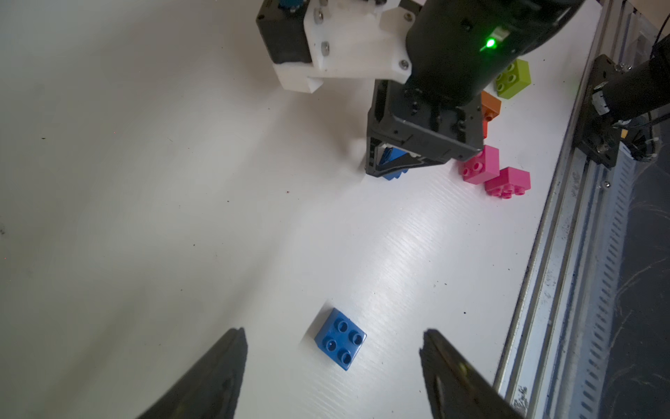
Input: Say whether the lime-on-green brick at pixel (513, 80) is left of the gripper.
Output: No.
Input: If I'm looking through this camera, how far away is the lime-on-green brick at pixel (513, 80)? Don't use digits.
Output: Thirty-one centimetres.
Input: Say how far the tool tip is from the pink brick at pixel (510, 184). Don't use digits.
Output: Twenty-seven centimetres.
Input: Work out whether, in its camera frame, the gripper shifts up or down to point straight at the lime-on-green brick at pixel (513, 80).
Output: Up.
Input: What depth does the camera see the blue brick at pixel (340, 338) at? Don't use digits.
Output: Twenty centimetres.
